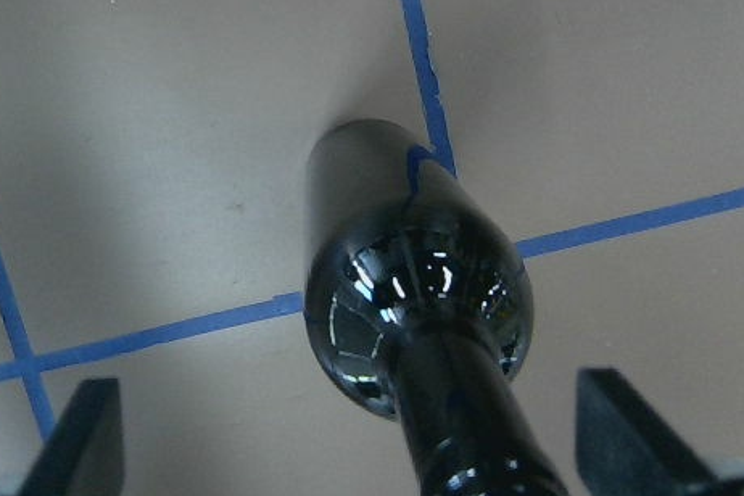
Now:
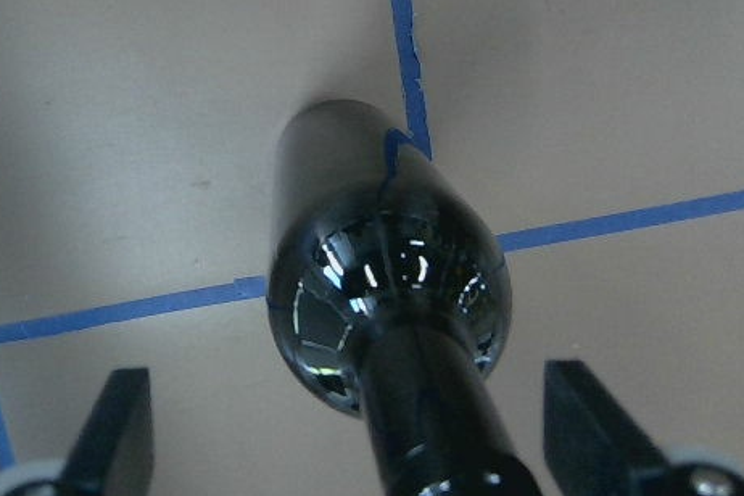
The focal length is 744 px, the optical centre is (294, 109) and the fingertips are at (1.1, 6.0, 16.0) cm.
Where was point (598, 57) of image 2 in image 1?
[609, 62]
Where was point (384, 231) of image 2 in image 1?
[408, 245]
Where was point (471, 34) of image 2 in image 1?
[484, 49]
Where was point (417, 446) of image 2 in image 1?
[445, 439]
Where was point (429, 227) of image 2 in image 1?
[451, 240]
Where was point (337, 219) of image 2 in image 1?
[364, 236]
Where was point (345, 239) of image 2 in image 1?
[373, 254]
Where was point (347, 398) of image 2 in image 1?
[383, 403]
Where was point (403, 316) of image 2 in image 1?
[430, 324]
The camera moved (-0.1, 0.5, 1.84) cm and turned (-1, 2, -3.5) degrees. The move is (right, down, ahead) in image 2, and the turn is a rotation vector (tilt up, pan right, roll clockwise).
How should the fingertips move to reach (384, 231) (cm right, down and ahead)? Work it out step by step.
In image 1: (408, 245)
Lens distortion: small
With the camera's turn undone = (408, 245) rotated by (1, -2, 3.5) degrees = (373, 237)
Parallax in x = 373 − 384 = -11 px
Pixels from centre = 373 − 294 = 79 px
Depth = (focal length × move right − pixels from centre × move ahead) ÷ parallax = (744 × (-0.1) − 79 × 1.84) ÷ (-11) = (-74.4 − 145.36) ÷ (-11) = -219.76 ÷ (-11) = 20.0 cm
Right of the camera = (x − centre x) × depth ÷ focal length = (384 − 294) × 20.0 ÷ 744 = 2.4 cm
Down from the camera = (y − centre y) × depth ÷ focal length = (231 − 109) × 20.0 ÷ 744 = 3.3 cm
From the fingertips = (right, down, depth) − fingertips = (2.4, 3.3, 20.0) − (1.1, 6.0, 16.0) = (1.3, -2.7, 4.0) cm
Between the fingers? no
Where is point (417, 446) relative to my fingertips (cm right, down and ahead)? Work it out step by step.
In image 1: (445, 439)
Lens distortion: small
With the camera's turn undone = (445, 439) rotated by (1, -2, 3.5) degrees = (397, 429)
Parallax in x = 397 − 417 = -20 px
Pixels from centre = 397 − 294 = 103 px
Depth = (focal length × move right − pixels from centre × move ahead) ÷ parallax = (744 × (-0.1) − 103 × 1.84) ÷ (-20) = (-74.4 − 189.52) ÷ (-20) = -263.92 ÷ (-20) = 13.2 cm
Right of the camera = (x − centre x) × depth ÷ focal length = (417 − 294) × 13.2 ÷ 744 = 2.2 cm
Down from the camera = (y − centre y) × depth ÷ focal length = (446 − 109) × 13.2 ÷ 744 = 6.0 cm
From the fingertips = (right, down, depth) − fingertips = (2.2, 6.0, 13.2) − (1.1, 6.0, 16.0) = (1.1, 0.0, -2.8) cm
Between the fingers? maybe
